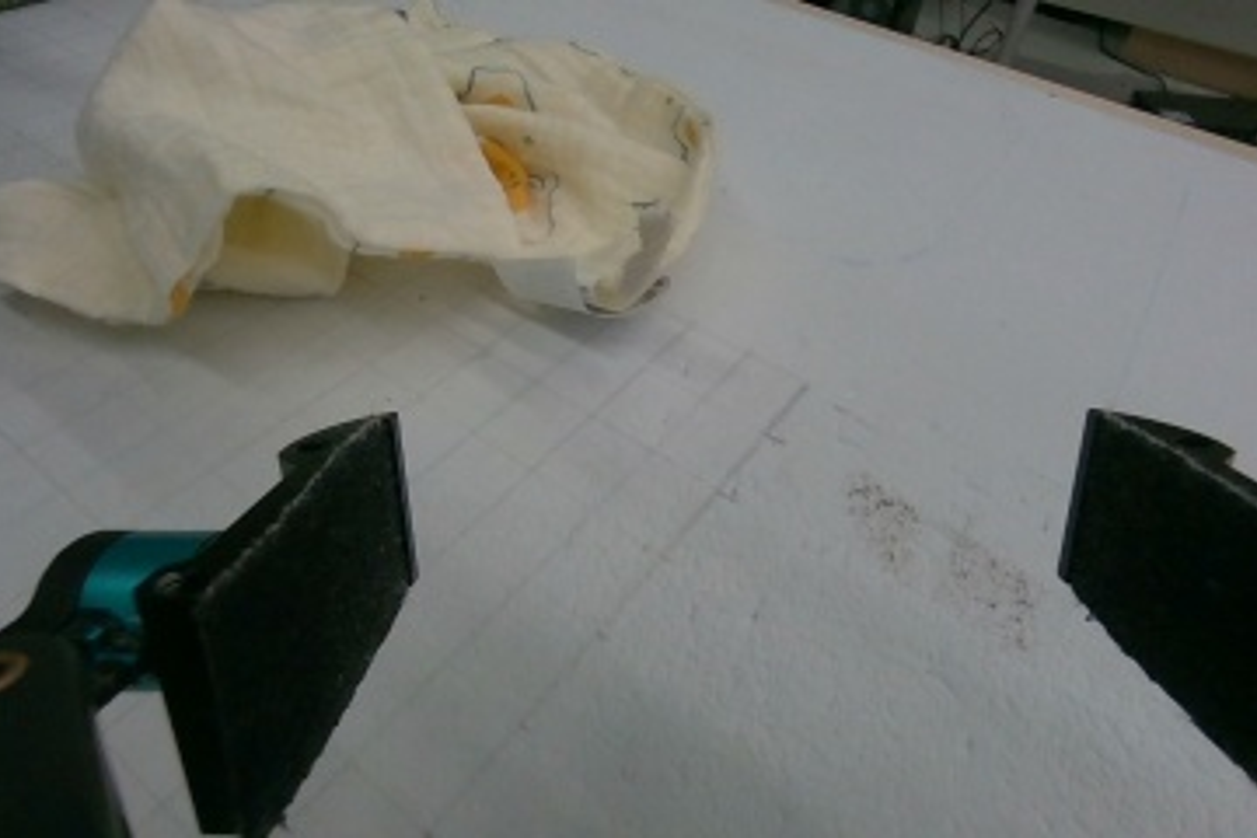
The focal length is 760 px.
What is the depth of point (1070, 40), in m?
2.219
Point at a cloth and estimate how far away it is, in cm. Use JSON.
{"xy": [350, 148], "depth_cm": 22.2}
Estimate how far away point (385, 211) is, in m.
0.211
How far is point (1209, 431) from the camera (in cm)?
21.4
